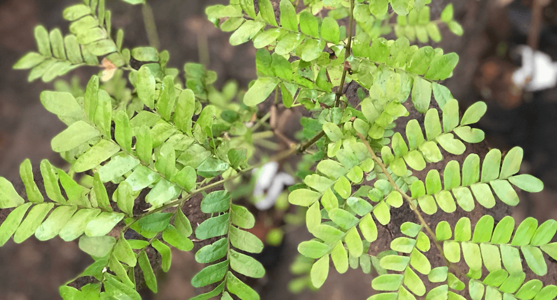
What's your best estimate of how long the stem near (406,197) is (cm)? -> around 6.5 cm
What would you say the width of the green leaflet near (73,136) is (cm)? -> I'd estimate 0.7 cm.
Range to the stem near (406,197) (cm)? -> It's 16.6 cm away.
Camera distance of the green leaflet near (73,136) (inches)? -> Close to 6.0 in.
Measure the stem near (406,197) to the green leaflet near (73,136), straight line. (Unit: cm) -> Somewhere around 11.9 cm.
